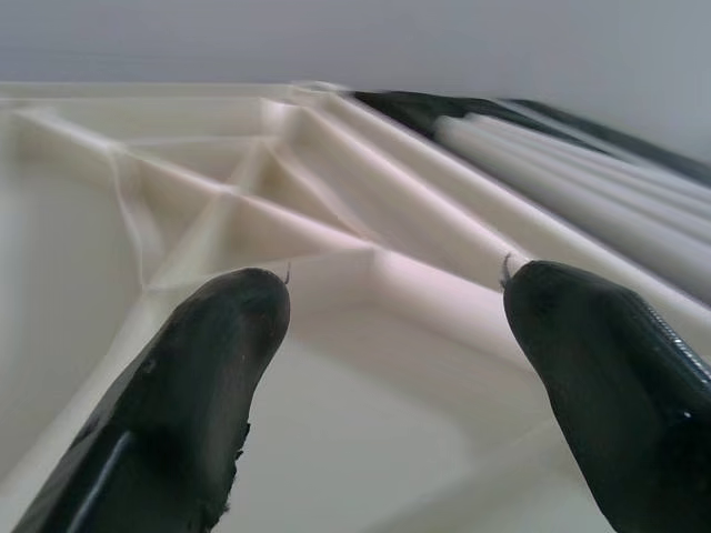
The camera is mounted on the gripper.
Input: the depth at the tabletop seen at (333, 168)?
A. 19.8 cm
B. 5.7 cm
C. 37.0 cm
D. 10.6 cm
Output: C
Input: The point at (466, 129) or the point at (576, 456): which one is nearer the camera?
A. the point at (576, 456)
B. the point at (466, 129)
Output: A
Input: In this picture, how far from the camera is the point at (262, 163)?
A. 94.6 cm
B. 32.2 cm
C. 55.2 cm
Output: B
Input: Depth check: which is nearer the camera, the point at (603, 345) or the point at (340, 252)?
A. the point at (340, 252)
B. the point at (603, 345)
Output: B
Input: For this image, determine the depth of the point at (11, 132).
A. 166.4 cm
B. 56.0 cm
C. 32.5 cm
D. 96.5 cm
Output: C
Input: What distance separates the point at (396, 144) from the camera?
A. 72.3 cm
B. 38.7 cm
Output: B
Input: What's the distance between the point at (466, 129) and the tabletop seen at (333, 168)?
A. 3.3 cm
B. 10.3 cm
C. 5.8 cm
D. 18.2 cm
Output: D
